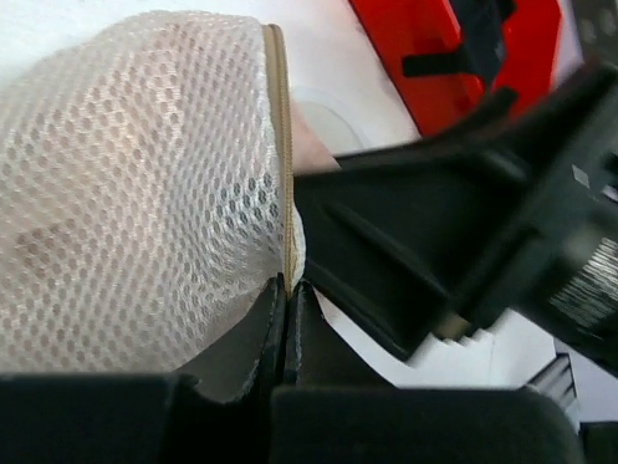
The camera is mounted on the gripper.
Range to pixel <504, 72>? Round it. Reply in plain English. From the lens, pixel <504, 72> is about 68 cm away.
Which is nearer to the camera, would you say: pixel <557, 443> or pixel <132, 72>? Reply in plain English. Of pixel <557, 443> and pixel <132, 72>, the camera is closer to pixel <557, 443>.
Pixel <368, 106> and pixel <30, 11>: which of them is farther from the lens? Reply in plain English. Between pixel <368, 106> and pixel <30, 11>, the one lying at greater depth is pixel <368, 106>.
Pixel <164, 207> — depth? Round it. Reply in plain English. The image puts pixel <164, 207> at a depth of 16 cm.
